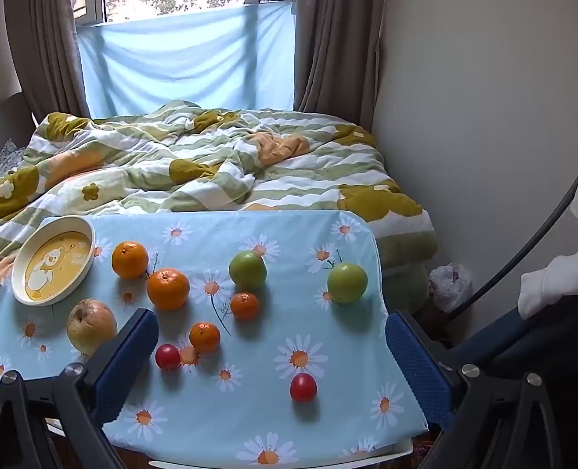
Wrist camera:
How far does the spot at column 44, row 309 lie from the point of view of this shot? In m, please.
0.288 m
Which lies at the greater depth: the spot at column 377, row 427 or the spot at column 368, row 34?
the spot at column 368, row 34
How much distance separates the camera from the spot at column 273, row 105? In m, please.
1.517 m
